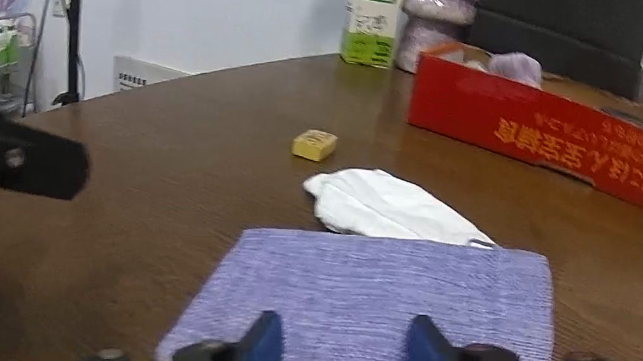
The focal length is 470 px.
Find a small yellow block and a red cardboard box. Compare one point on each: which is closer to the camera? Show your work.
Small yellow block: at (314, 144), depth ~ 32.9 cm
Red cardboard box: at (555, 127), depth ~ 39.2 cm
Comparison: 32.9 < 39.2
Closer: small yellow block
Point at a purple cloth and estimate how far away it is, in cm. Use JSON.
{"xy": [346, 296], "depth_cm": 18.6}
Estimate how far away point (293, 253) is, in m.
0.207
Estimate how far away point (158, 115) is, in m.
0.366
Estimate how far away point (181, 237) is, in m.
0.224
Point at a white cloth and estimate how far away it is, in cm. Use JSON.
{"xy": [357, 201], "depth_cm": 25.9}
